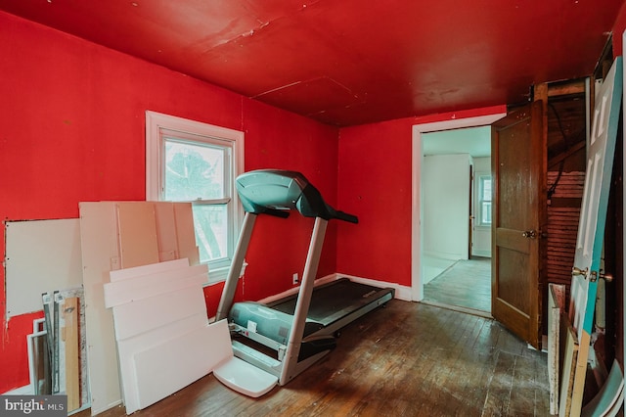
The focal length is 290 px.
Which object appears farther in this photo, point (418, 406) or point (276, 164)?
point (276, 164)

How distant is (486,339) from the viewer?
2.70 m

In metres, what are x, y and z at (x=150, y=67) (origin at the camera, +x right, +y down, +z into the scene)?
(-1.26, -1.10, 2.25)

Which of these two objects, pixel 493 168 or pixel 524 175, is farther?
pixel 493 168

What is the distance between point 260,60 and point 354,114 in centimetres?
168

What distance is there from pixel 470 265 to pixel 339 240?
3.14 m

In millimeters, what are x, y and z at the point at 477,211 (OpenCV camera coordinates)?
(3961, 82, 6973)

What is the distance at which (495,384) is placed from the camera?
6.68 ft

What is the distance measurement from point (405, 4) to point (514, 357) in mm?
2722

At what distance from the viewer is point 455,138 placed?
4922 millimetres

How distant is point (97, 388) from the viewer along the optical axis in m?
1.77

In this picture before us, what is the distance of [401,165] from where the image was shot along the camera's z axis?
381cm

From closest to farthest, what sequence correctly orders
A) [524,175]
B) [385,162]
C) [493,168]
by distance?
[524,175] < [493,168] < [385,162]

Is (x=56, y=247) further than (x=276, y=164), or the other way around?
(x=276, y=164)

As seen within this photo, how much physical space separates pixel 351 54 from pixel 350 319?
7.80ft

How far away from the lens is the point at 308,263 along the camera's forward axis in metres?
2.21

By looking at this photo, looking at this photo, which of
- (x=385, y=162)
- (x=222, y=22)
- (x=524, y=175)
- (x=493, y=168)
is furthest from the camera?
(x=385, y=162)

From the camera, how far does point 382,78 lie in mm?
2523

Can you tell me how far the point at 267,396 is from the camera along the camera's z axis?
75.0 inches

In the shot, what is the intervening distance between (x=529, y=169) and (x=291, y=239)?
250 centimetres

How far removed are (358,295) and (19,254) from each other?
3010mm

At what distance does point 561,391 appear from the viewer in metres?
1.71

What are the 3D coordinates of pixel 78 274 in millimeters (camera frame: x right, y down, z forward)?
(-1513, 426, 1874)
